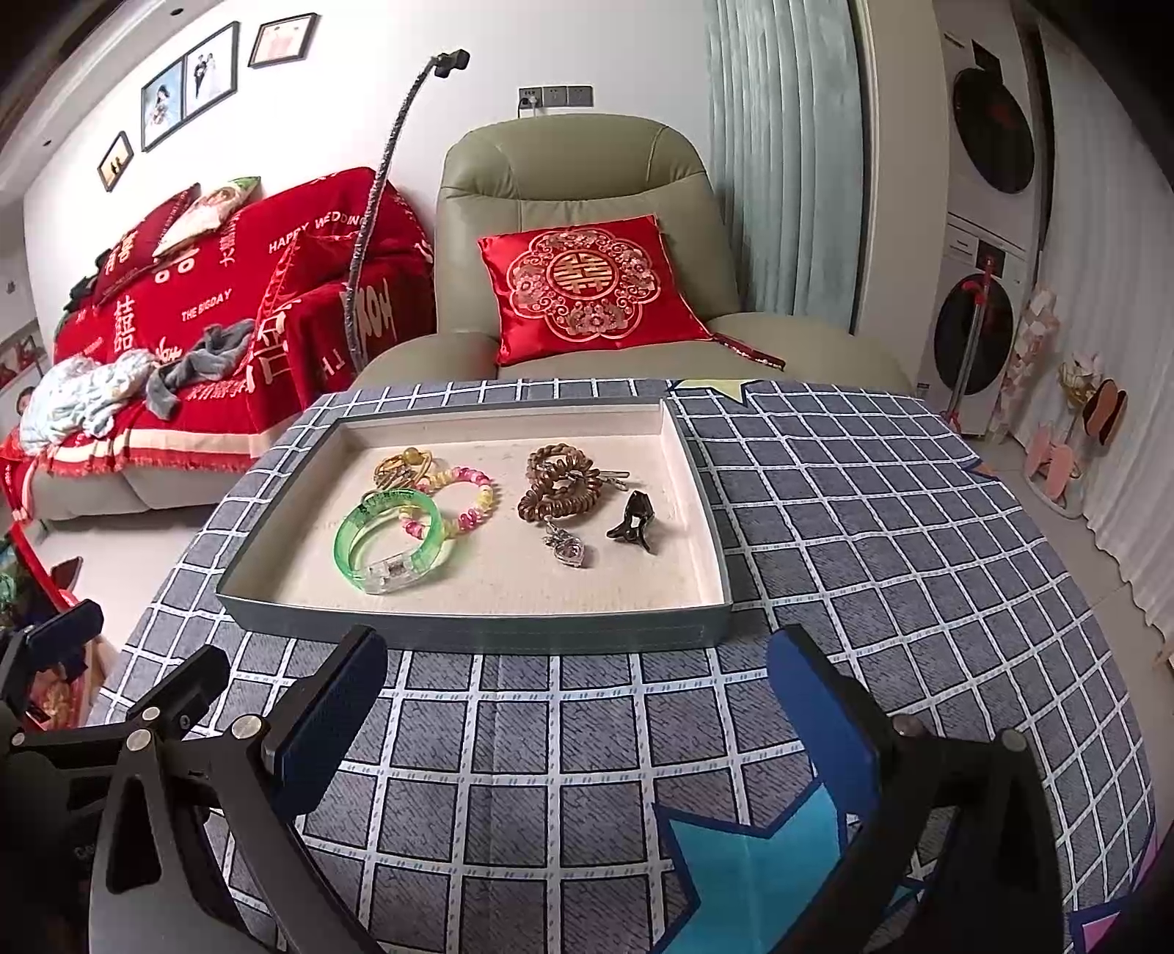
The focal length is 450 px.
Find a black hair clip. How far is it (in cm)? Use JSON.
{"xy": [637, 514], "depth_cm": 26.6}
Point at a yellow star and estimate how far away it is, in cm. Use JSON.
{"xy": [735, 389], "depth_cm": 44.2}
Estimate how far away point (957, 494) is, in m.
0.291
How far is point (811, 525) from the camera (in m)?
0.278
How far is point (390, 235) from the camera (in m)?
1.182
